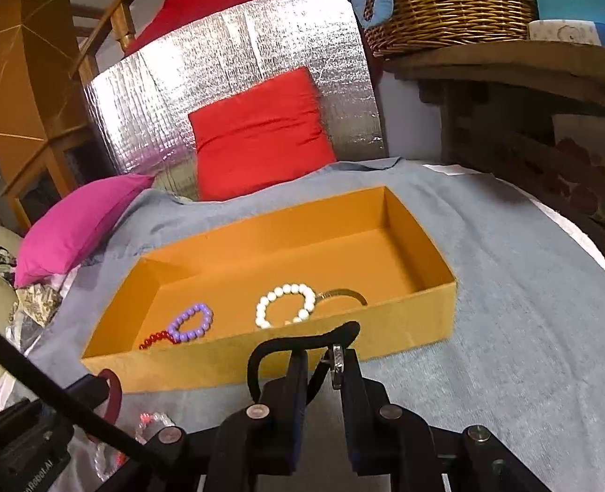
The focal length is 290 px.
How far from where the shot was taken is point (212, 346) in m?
0.200

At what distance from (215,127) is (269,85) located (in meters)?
0.210

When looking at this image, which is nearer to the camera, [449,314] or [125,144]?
[449,314]

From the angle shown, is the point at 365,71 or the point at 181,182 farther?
the point at 181,182

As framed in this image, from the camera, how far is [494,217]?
1.080 ft

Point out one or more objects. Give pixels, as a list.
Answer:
- black band [299,340]

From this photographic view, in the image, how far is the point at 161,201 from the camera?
2.175 feet

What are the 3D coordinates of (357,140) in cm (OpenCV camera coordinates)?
(18.3, -36.5, 92.7)

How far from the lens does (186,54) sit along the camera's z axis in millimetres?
747

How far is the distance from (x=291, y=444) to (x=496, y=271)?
28.0cm

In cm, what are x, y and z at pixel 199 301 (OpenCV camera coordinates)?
(-13.4, 6.9, 35.0)

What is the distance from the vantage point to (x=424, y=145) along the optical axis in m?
0.940

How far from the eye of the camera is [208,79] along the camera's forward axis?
80.9 centimetres

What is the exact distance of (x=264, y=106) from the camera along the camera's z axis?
790mm

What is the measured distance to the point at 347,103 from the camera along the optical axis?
85.8 cm

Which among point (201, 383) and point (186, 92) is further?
point (186, 92)

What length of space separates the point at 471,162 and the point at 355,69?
491 millimetres

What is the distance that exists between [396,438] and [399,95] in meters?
1.020
